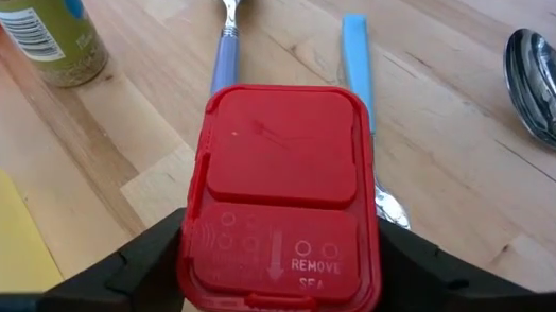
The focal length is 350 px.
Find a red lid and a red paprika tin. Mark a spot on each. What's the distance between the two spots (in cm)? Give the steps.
Red lid: pixel (196, 253), depth ≈ 8.0 cm
Red paprika tin: pixel (279, 195), depth ≈ 8.5 cm
Difference in the image plane ≈ 2.4 cm
Depth difference = 8.5 − 8.0 = 0.5 cm
Straight-line distance = √(difference in the image plane² + depth difference²) = √(2.4² + 0.5²) = 2.5 cm
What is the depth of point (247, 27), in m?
0.238
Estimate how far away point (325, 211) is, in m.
0.083
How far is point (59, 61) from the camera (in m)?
0.202
